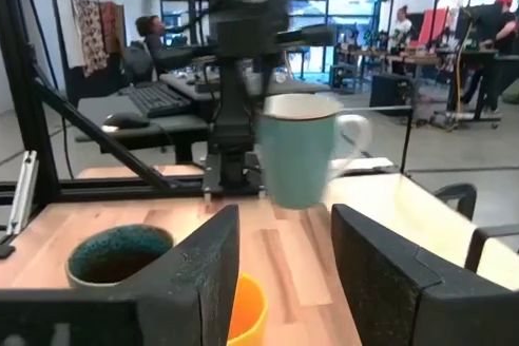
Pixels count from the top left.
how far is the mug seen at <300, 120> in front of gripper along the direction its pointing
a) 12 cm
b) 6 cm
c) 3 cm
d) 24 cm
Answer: d) 24 cm
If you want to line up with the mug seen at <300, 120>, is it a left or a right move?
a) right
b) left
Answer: a) right
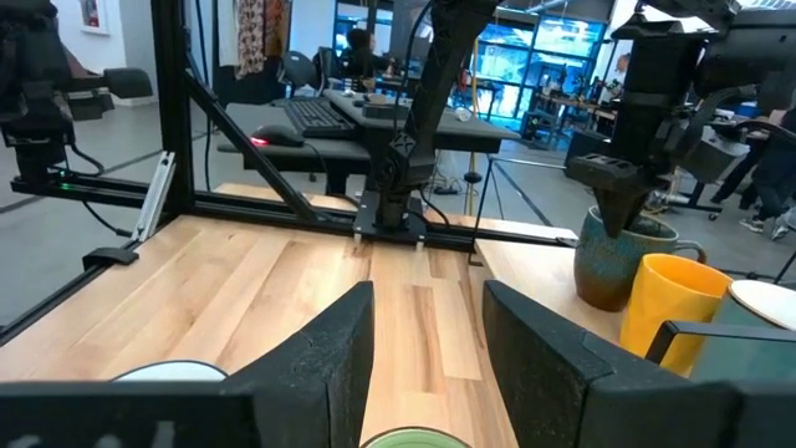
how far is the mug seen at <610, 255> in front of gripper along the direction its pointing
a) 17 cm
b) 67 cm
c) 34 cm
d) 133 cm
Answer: c) 34 cm
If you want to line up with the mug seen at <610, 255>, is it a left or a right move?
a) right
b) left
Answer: a) right
